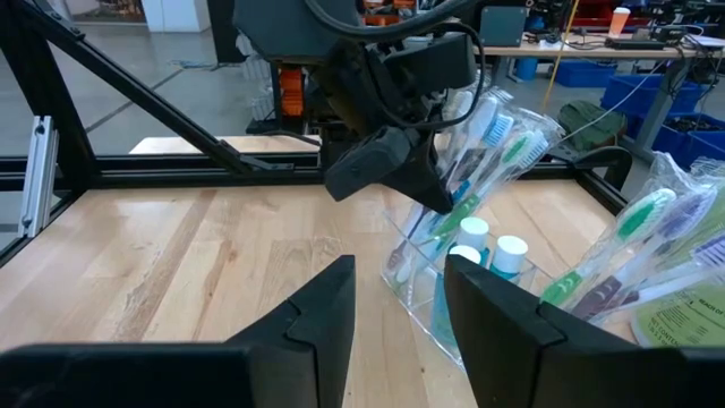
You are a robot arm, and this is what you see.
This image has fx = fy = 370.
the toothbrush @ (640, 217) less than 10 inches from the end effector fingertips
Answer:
yes
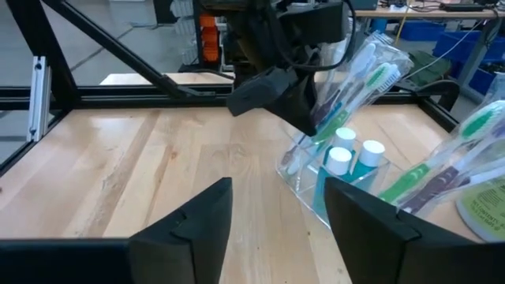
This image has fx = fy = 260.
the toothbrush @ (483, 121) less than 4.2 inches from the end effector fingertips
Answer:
no
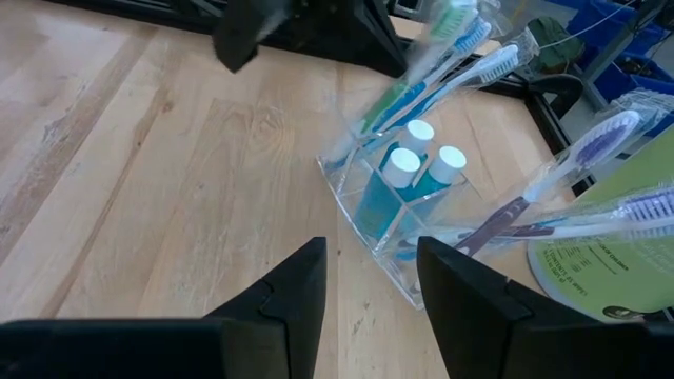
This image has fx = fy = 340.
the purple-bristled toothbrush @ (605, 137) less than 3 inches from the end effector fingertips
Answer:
no
